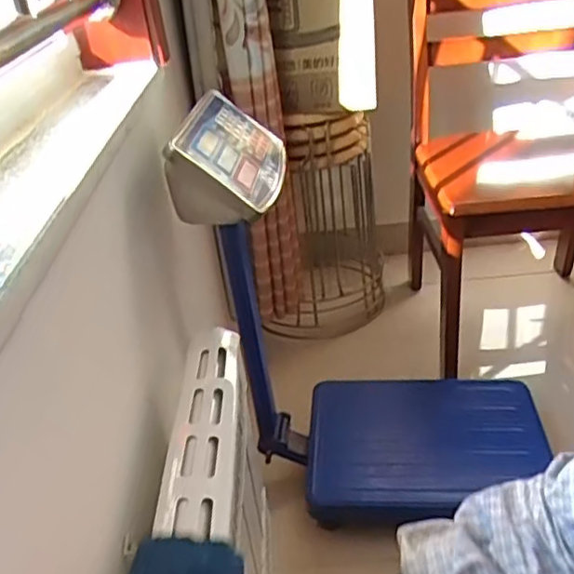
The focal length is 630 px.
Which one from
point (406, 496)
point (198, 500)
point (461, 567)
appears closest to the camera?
point (461, 567)

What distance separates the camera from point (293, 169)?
1309 mm

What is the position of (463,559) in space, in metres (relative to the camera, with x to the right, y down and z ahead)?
(0.097, 0.150, 0.349)

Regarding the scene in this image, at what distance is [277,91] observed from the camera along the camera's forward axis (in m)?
1.157

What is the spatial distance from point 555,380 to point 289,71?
44.98 inches

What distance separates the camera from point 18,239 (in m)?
0.433

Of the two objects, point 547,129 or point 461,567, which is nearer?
point 461,567

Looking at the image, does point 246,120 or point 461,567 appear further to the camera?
point 246,120

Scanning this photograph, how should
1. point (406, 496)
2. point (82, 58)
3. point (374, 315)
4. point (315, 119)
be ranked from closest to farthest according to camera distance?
point (82, 58) → point (406, 496) → point (315, 119) → point (374, 315)

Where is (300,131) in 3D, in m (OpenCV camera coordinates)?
(0.027, -0.305, 1.242)

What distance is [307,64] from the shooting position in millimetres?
1160

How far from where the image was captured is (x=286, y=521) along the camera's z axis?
1.042 meters

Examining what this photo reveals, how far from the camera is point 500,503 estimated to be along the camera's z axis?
0.376m

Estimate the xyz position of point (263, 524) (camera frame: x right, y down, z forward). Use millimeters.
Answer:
(-29, 299, 796)

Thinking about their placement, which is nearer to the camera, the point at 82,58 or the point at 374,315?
the point at 82,58

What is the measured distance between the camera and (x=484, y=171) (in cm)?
160.5

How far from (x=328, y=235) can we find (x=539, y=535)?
136.0 cm

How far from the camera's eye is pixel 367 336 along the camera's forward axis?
1515 mm

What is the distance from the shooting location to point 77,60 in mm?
850

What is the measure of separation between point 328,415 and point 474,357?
1.135 meters

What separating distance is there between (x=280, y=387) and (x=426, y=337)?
15.00 inches

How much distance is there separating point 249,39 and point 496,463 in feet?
2.631

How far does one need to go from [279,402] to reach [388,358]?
0.937 feet
